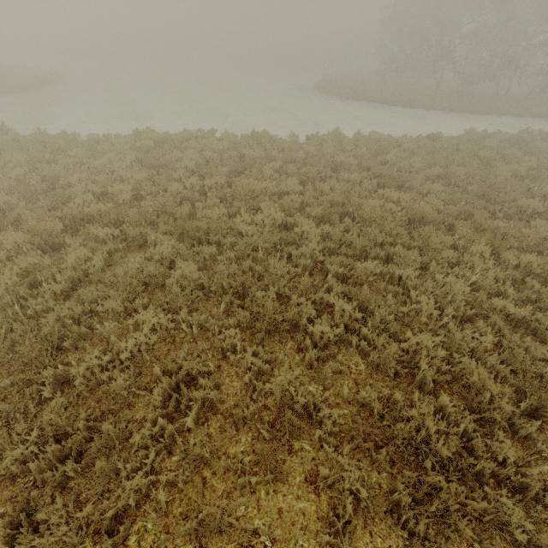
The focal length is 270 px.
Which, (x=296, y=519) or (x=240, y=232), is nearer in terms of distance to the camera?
(x=296, y=519)

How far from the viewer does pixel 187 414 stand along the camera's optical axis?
11.7ft

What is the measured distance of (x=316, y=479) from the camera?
312 centimetres

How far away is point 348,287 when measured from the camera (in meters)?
5.12

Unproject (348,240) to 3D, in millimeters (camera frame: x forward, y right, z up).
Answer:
(6508, 1779, 803)

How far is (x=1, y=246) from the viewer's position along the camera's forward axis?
18.9 ft

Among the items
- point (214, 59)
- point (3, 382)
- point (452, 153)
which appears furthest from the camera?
point (214, 59)

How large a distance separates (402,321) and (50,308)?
6.20 m

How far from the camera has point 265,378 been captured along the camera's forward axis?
3.83 meters

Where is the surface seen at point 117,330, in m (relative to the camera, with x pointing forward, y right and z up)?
(4.53, -2.58, -0.94)

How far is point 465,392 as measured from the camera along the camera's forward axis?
13.2 ft

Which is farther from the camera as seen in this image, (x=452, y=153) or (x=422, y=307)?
(x=452, y=153)

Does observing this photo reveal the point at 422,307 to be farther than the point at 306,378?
Yes

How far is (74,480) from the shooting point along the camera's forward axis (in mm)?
2992

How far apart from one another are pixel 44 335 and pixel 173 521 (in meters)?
3.17

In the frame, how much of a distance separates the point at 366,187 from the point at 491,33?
3257 centimetres

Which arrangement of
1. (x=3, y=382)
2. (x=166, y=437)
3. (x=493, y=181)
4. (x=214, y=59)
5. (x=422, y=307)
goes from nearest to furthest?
(x=166, y=437)
(x=3, y=382)
(x=422, y=307)
(x=493, y=181)
(x=214, y=59)

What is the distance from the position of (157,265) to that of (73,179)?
469 centimetres

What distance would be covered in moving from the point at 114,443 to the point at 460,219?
31.1ft

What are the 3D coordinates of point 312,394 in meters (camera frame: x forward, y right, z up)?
(3.88, 0.55, -1.70)

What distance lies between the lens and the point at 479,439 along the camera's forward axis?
129 inches

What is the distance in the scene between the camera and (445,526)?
2629mm
